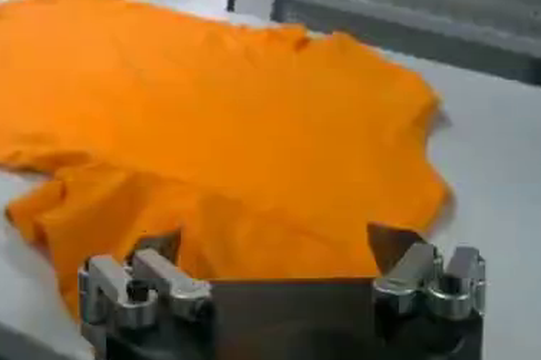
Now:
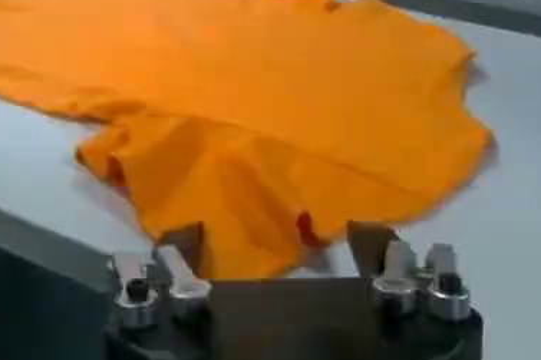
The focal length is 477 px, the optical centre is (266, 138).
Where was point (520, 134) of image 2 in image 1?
[479, 188]
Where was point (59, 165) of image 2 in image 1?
out of view
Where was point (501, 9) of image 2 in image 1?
[477, 42]
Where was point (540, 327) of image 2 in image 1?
out of view
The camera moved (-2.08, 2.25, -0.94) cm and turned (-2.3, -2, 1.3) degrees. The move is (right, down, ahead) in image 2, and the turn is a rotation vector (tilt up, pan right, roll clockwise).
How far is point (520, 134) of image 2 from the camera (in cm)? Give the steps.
In image 1: (479, 188)
Lens distortion: small
Corrected for the turn = (479, 188) rotated by (2.3, 2, -1.3) degrees = (499, 164)
Disparity in y = 164 - 134 = 30 px
Pixels from centre = 164 - 138 = 26 px
Depth = (focal length * move down - pixels from centre * move ahead) / disparity = (477 * 2.25 - 26 * (-0.94)) / 30 = (1073.25 - (-24.44)) / 30 = 1097.69 / 30 = 36.6 cm
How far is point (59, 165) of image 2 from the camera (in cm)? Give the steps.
In image 1: out of view, so can't triangulate
Estimated depth ~ 25.6 cm
